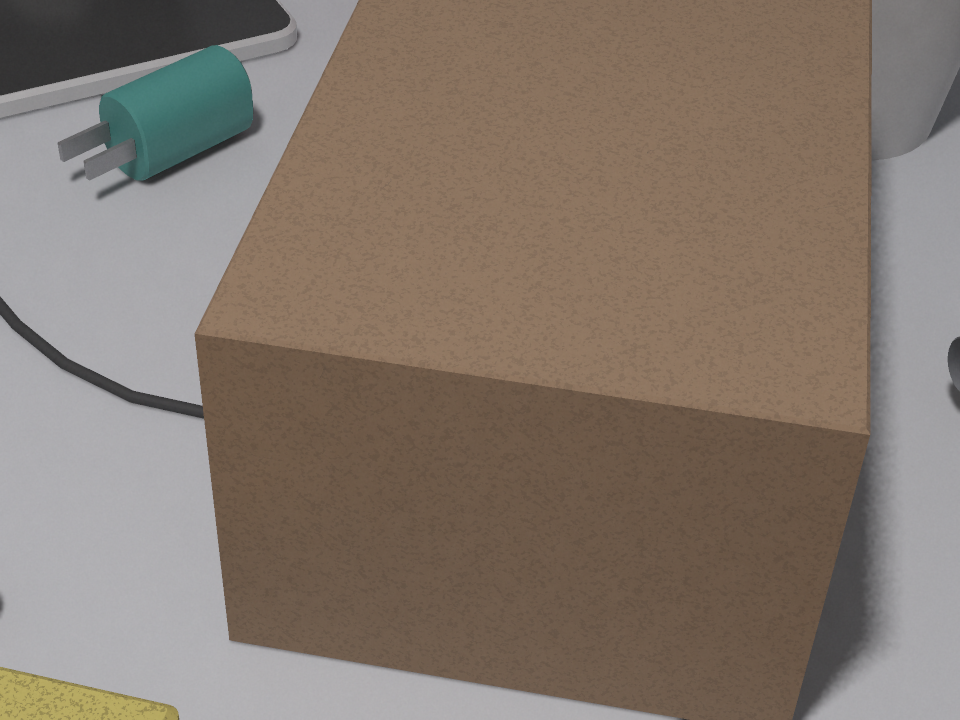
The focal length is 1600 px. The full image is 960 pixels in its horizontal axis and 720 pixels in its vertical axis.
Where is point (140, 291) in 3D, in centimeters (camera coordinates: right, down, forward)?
(-9.4, -1.9, 44.2)

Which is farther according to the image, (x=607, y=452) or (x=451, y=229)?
(x=451, y=229)

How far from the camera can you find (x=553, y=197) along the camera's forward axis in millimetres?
327

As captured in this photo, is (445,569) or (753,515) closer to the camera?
(753,515)

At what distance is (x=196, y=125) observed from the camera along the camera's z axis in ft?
1.563

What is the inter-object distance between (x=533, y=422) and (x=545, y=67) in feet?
0.350

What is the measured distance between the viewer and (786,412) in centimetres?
28.1

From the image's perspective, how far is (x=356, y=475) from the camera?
1.016 ft

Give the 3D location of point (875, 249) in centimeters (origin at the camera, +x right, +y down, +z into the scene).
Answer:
(11.6, -3.2, 46.8)

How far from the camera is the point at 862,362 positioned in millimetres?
292

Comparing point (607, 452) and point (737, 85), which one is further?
point (737, 85)

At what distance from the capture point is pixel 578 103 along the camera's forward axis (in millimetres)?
353

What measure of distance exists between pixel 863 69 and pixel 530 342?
0.126m

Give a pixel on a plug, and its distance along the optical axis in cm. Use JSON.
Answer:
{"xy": [167, 116], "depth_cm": 46.8}

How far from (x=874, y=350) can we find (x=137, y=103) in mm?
221

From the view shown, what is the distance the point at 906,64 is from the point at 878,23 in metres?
0.019

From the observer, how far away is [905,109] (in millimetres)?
487

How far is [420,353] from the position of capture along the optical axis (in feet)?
0.950
